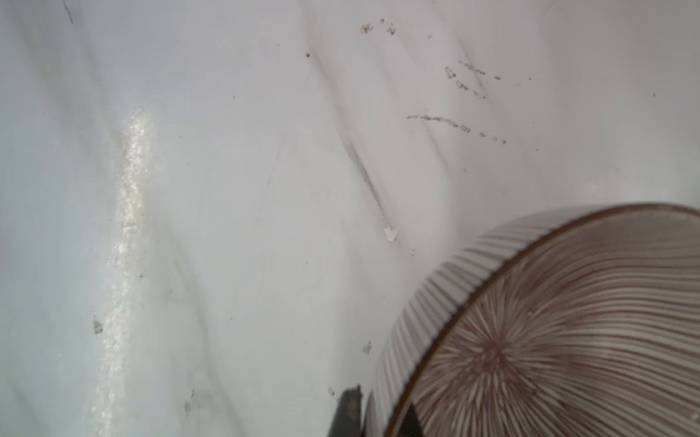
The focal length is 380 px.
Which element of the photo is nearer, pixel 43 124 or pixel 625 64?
pixel 43 124

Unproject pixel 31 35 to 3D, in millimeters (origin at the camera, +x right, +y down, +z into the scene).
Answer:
(-122, -66, 148)

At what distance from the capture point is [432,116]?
16.9 cm

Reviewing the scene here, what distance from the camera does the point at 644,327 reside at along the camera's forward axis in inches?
4.32

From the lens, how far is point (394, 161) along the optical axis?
0.165 meters

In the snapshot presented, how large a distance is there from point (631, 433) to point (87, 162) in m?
0.207

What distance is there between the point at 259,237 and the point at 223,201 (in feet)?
0.065

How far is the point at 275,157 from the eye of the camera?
158 millimetres

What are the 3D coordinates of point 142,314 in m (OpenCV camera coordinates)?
(-0.078, 0.033, 0.149)

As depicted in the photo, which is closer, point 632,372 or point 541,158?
point 632,372

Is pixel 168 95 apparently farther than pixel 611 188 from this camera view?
No

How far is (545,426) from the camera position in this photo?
12.7 centimetres

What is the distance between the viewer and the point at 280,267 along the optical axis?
156 mm

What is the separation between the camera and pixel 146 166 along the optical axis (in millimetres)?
152

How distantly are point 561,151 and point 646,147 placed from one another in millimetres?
50

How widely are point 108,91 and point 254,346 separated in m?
0.110

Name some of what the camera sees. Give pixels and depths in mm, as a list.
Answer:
- mauve ribbed bowl [605,374]: 119 mm

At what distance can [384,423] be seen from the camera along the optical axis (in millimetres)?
74
